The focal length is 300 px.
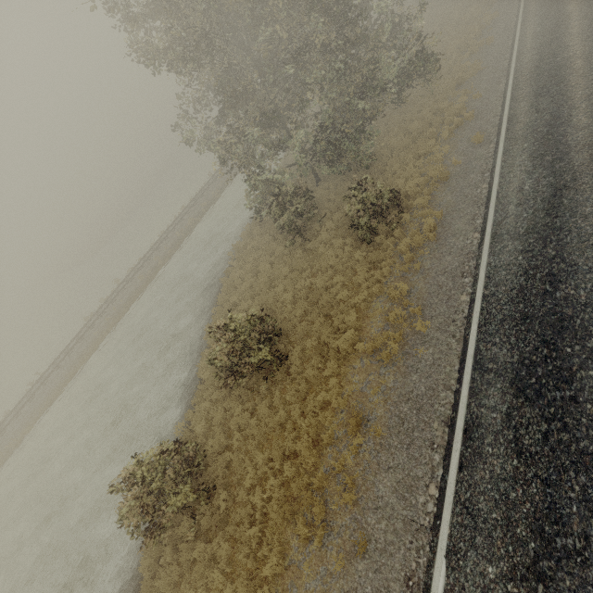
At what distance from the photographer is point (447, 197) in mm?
13484

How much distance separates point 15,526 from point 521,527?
24472 millimetres

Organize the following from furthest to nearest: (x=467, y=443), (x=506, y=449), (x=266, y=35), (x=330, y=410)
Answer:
(x=266, y=35), (x=330, y=410), (x=467, y=443), (x=506, y=449)

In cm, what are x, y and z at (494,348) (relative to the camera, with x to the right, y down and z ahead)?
(560, 148, 839)

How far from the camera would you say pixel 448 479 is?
23.6 feet

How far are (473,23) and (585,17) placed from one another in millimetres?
11236

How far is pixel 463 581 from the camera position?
19.8 ft

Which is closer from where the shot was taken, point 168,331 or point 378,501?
point 378,501

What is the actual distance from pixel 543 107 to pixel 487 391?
13.8m

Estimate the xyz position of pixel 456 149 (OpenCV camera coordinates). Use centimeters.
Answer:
(825, -758, 1530)

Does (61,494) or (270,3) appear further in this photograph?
(61,494)

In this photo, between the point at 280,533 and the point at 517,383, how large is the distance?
7.87 m

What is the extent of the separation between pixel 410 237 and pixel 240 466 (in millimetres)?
11493

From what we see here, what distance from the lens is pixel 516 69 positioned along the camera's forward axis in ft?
54.3

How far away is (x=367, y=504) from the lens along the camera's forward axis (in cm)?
792

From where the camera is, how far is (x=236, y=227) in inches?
1015

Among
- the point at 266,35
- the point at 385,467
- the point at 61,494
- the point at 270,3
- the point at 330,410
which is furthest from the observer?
the point at 61,494

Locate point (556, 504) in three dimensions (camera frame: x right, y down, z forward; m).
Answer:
(5.23, 4.18, 5.96)

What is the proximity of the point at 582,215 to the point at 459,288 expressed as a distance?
13.6 ft

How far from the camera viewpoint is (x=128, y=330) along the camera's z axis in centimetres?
2495

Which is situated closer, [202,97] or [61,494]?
[61,494]
